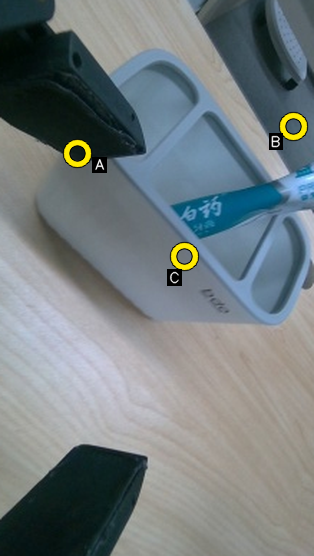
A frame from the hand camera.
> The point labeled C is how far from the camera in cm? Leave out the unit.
15.2
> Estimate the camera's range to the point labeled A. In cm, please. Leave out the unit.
8.4
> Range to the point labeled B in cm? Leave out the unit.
155.1
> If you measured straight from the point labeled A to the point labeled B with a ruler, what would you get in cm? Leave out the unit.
178.9
